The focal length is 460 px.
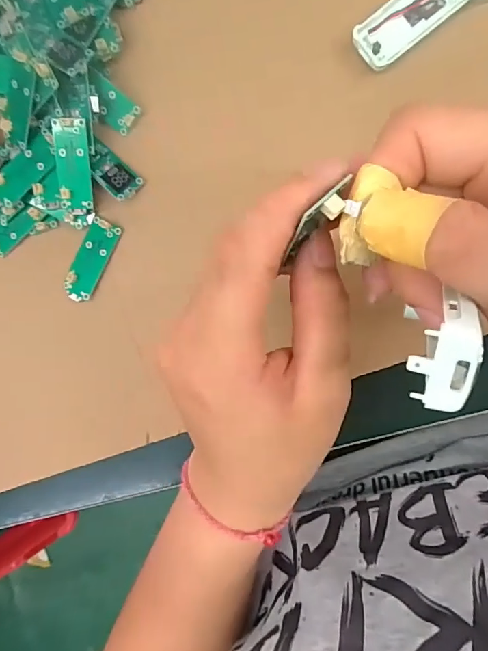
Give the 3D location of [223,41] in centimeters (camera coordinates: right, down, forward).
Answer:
(-1.2, -15.8, 25.5)

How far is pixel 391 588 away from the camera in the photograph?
0.20 meters

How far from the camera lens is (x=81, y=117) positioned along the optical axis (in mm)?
254

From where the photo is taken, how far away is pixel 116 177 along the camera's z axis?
10.38 inches

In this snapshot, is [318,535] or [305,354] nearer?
[305,354]

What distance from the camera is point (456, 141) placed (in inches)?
4.70

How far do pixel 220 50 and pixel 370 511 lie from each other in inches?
10.33

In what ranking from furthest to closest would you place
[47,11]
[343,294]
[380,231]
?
[47,11] → [343,294] → [380,231]

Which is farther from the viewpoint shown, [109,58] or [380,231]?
[109,58]

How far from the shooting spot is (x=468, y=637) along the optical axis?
0.550 ft

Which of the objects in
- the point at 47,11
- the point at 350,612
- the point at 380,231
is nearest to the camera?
the point at 380,231

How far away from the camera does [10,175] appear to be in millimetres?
260

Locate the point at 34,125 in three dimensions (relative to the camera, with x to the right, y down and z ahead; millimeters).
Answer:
(-117, -112, 256)

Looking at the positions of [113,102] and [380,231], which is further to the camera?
[113,102]

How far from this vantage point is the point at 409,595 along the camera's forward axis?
189 millimetres

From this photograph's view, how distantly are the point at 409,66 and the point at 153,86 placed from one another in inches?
5.49

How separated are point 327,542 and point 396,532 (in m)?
0.03

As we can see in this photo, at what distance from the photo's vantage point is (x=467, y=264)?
110 millimetres

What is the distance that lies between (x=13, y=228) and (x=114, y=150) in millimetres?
79

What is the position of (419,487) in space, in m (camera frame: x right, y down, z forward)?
(0.094, 0.086, 0.244)

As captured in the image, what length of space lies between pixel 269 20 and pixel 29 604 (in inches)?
51.43

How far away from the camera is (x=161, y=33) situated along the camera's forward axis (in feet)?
0.85

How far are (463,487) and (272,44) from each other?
0.26 metres
